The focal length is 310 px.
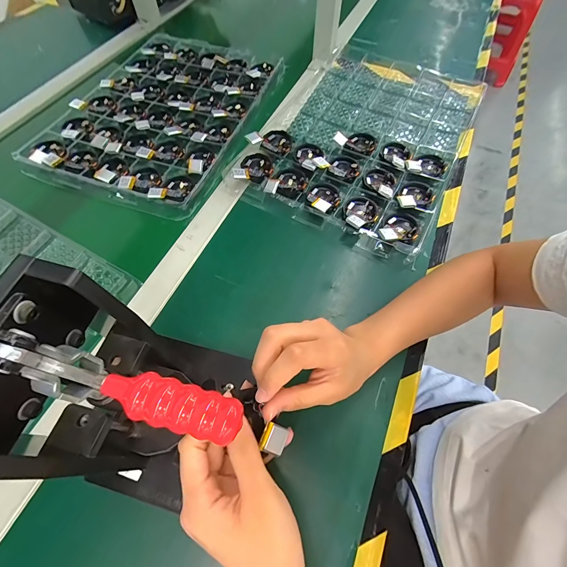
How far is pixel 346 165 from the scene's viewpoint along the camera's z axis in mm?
487

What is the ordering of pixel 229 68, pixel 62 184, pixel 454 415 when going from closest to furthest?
pixel 454 415 < pixel 62 184 < pixel 229 68

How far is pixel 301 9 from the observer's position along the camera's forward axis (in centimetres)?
89.6

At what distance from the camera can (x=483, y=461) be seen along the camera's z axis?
0.34 meters

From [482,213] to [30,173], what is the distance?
1.66 m

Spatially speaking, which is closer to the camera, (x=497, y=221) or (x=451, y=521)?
(x=451, y=521)

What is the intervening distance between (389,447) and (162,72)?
2.419 ft

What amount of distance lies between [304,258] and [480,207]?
4.717 feet

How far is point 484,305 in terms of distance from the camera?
0.34 meters

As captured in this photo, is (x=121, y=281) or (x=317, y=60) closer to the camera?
(x=121, y=281)

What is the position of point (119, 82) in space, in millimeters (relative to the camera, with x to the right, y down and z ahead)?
(-314, -385, 586)

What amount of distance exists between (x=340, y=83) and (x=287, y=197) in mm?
329

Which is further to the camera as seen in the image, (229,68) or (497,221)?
(497,221)

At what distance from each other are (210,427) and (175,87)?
26.01 inches

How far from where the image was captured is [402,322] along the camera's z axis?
309mm

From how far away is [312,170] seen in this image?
18.14 inches

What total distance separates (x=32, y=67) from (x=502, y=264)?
3.810 ft

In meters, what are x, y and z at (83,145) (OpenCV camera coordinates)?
(-0.334, -0.231, 0.513)

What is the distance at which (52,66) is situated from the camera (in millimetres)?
831

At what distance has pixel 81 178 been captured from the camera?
1.498 ft

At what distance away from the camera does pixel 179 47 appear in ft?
2.17

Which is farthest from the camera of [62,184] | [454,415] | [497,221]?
[497,221]

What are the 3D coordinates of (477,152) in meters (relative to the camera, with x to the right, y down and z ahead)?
(1.067, -0.720, 1.686)
